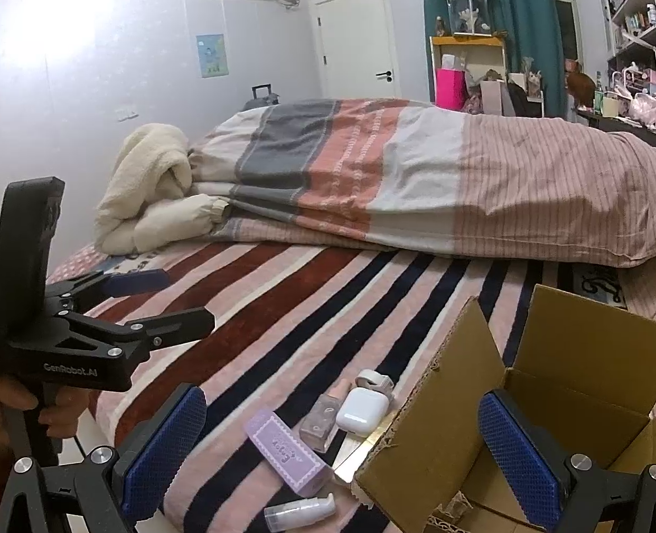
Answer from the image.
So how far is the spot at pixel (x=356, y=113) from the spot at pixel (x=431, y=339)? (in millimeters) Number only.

555

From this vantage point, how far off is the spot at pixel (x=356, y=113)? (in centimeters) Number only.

70.9

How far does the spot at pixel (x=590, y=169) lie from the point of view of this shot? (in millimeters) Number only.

378

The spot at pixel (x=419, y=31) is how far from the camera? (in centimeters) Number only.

232.3

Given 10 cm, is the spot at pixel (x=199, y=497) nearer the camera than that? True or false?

false

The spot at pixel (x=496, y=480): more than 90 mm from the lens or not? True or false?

true

